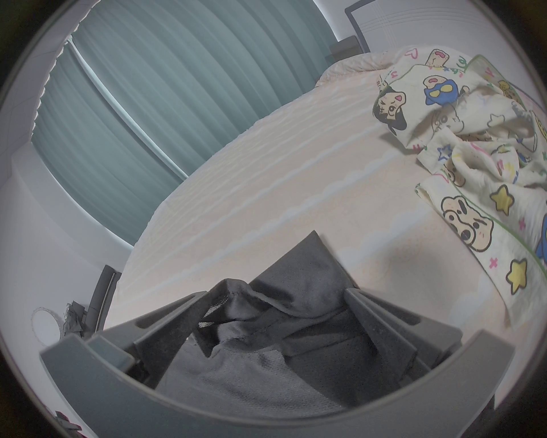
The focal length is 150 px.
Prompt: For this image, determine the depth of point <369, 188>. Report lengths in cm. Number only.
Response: 12.9

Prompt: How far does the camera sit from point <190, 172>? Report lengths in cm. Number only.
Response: 125.8

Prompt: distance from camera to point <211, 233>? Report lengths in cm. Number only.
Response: 24.5

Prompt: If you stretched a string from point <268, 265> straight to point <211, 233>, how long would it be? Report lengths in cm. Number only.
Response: 14.6

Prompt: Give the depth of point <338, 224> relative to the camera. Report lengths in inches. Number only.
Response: 5.0

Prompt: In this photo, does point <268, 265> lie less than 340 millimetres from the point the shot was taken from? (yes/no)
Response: Yes

